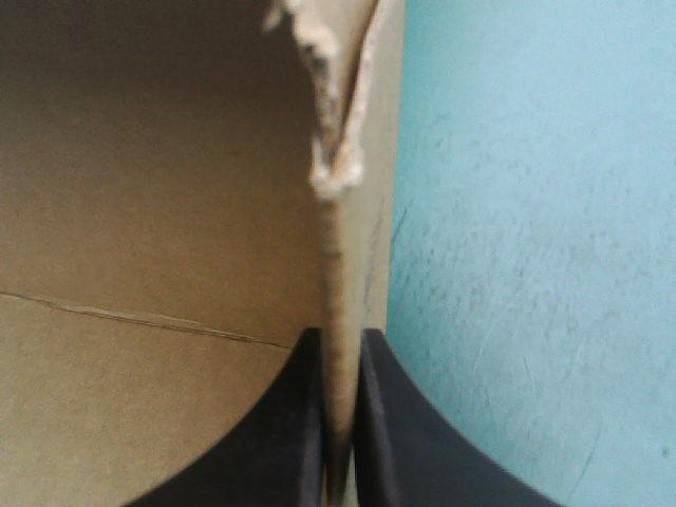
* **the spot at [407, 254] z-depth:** 32.7 centimetres
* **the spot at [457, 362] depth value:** 29.9 centimetres
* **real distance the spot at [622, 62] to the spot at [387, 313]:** 22.7 centimetres
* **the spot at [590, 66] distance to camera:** 35.0 centimetres
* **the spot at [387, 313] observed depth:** 31.6 centimetres
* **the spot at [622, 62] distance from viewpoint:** 34.6 centimetres
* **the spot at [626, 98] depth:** 33.6 centimetres
